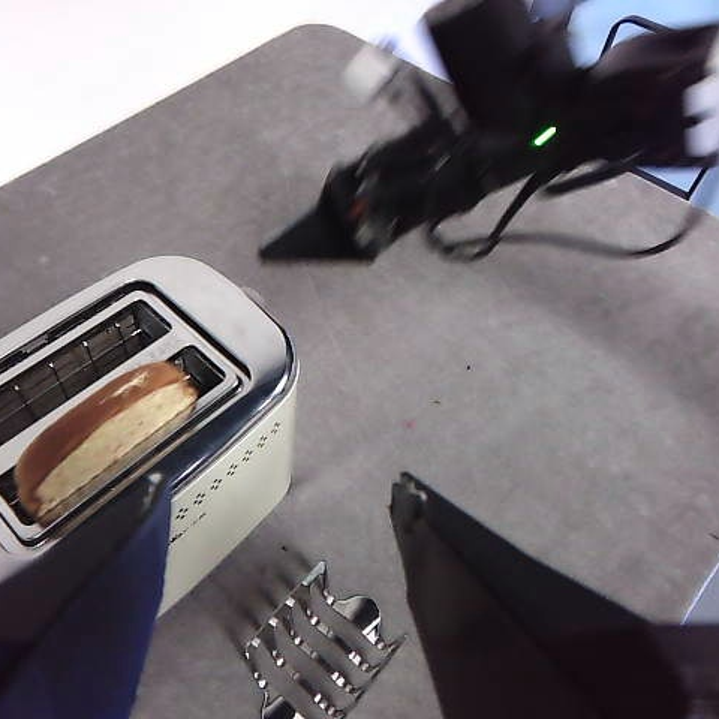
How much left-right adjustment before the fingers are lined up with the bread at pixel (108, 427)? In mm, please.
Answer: left: 88
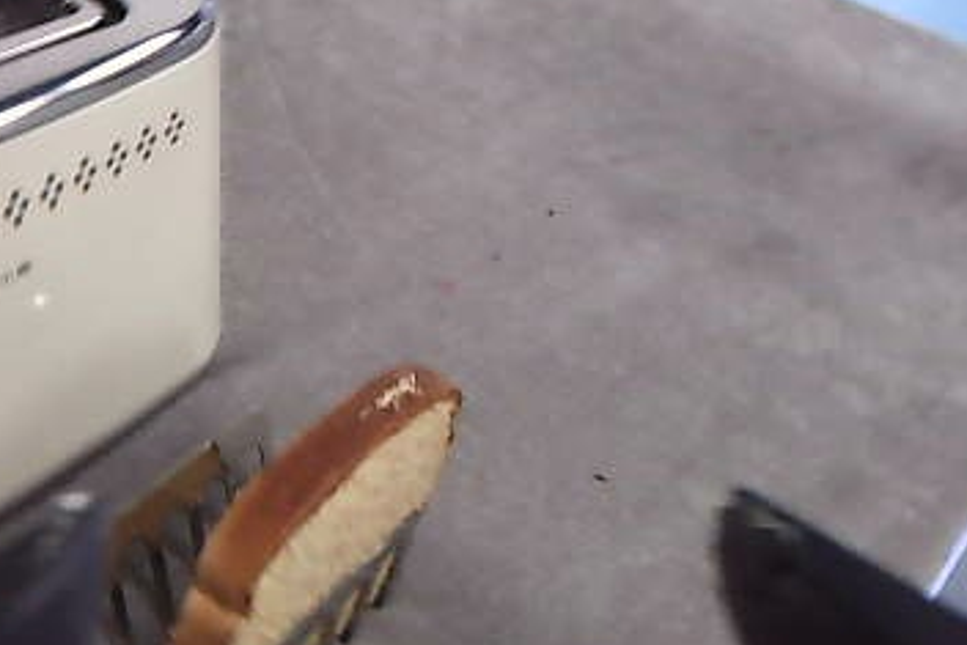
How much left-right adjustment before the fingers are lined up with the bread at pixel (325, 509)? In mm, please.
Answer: left: 24
